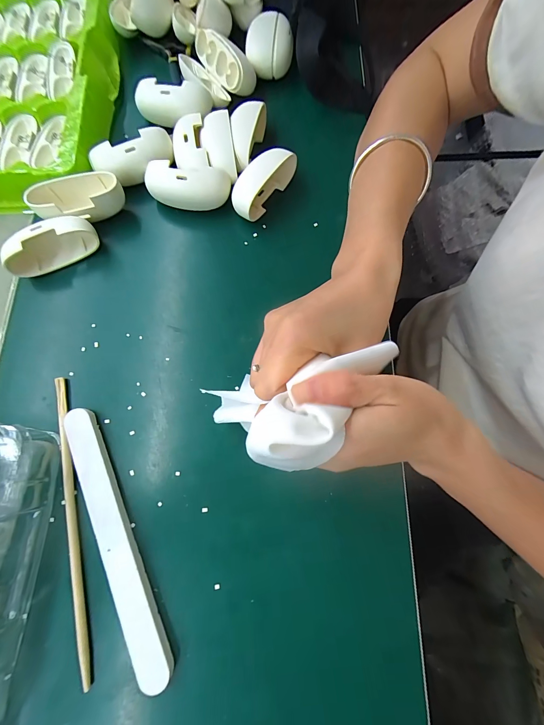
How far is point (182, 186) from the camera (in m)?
0.226
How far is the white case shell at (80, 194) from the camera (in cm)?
23.5
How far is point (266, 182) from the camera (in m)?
0.229
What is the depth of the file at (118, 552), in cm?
18.4
